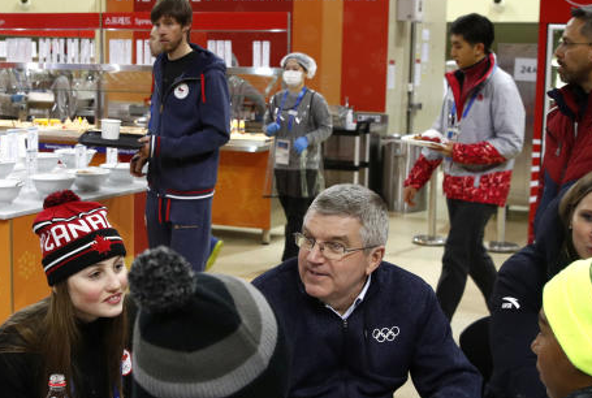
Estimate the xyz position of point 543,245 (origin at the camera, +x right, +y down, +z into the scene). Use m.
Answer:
(0.71, 0.13, 2.88)

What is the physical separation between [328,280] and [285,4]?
689 centimetres

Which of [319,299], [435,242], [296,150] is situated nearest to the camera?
[319,299]

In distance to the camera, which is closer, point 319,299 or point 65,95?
point 319,299

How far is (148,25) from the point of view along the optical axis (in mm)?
9002

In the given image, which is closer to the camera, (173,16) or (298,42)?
(173,16)

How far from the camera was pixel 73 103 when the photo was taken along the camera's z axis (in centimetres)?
895

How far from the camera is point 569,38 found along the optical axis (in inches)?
140

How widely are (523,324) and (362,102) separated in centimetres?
632

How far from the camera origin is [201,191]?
4731mm

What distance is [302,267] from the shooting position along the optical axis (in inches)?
96.6

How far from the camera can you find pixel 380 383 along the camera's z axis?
8.19ft

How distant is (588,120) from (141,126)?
16.8ft

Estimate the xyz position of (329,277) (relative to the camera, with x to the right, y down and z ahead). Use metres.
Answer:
(0.08, 0.20, 2.43)

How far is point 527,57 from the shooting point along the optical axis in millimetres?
9708

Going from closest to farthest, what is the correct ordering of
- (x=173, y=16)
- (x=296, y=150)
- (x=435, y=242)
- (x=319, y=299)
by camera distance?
(x=319, y=299), (x=173, y=16), (x=296, y=150), (x=435, y=242)

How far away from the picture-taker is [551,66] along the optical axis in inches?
283

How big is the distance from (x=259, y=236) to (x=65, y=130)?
1941 millimetres

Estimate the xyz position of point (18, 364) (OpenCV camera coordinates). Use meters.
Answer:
(-0.62, 0.37, 2.09)

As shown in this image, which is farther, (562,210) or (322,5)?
(322,5)

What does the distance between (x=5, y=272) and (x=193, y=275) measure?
139 inches

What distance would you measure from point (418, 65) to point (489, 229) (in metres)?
1.69

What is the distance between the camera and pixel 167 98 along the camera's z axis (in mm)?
4692
